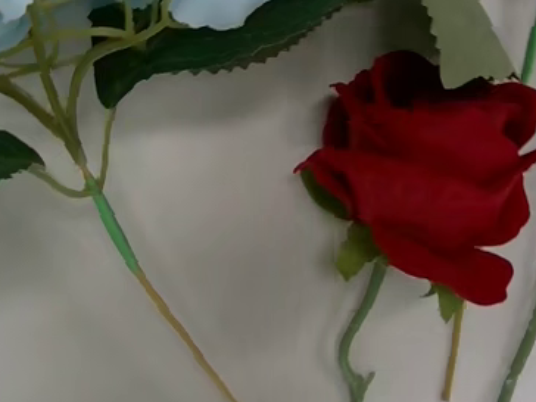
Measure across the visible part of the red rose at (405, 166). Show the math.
True size: about 7.6 cm
Edge pixels: (324, 143), (528, 201)
Apparent size = sqrt((528 - 324)^2 + (201 - 143)^2) = 212 px
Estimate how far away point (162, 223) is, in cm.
21.3
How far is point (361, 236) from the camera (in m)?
0.211
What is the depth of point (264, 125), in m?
0.218
